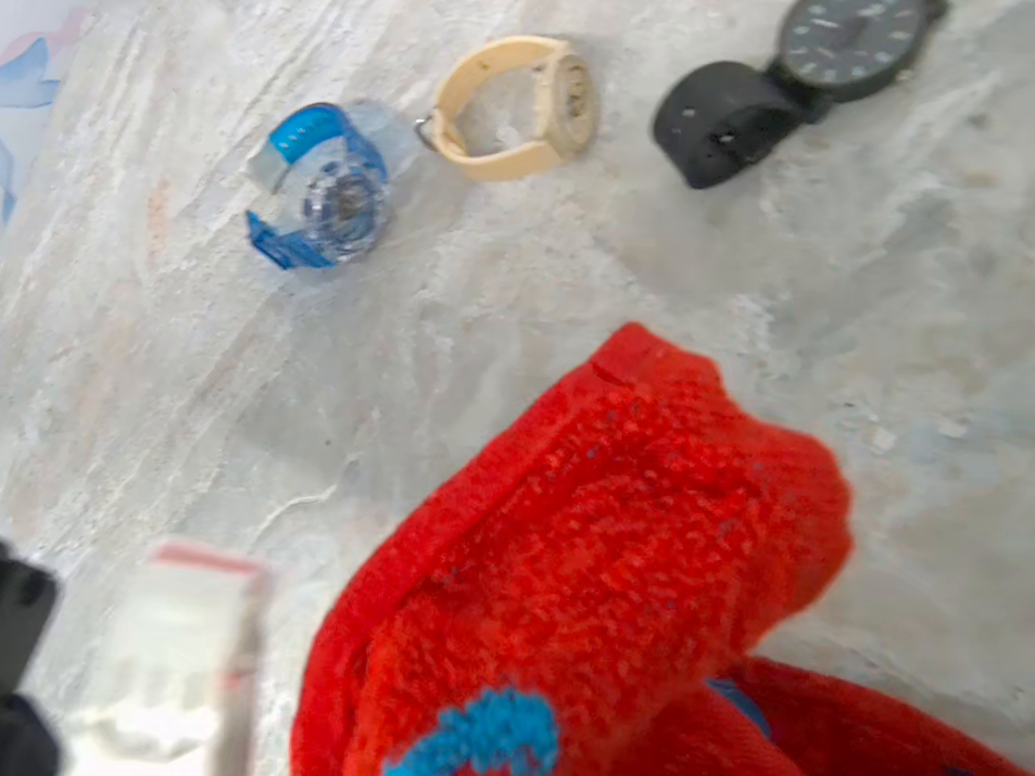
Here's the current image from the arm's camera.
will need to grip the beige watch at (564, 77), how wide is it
7.3 cm
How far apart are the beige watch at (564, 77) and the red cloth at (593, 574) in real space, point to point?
22.5 cm
